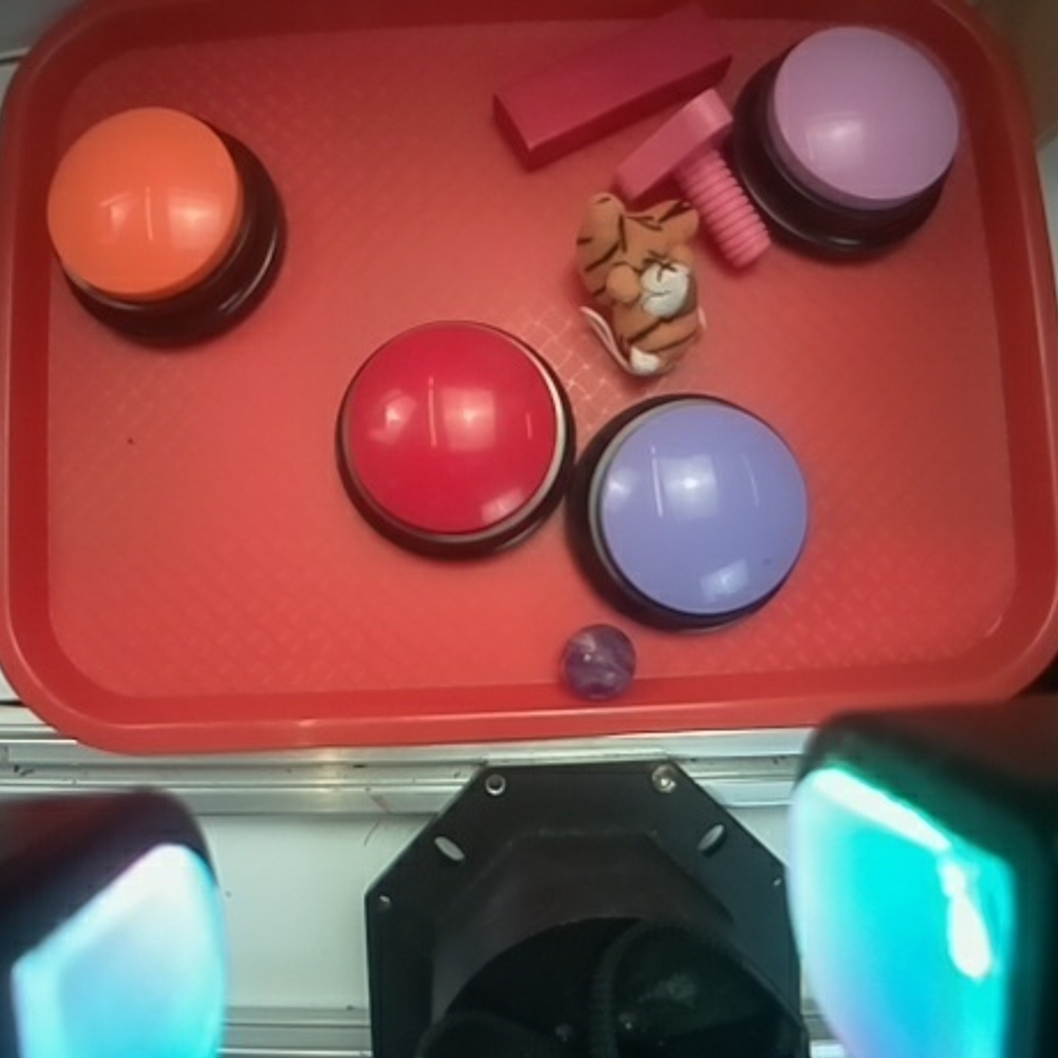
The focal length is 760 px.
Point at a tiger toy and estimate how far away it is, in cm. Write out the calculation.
Position in the image: (632, 254)
Edges: (635, 213), (646, 374)
Apparent size = √((646 - 635)² + (374 - 213)²) = 161 px
True size ≈ 5.7 cm
Distance from the camera = focal length × true size / apparent size = 760 × 5.7 / 161 = 26.9 cm
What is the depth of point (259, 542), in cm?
28.8
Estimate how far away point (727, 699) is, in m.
0.279
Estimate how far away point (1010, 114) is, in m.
0.291
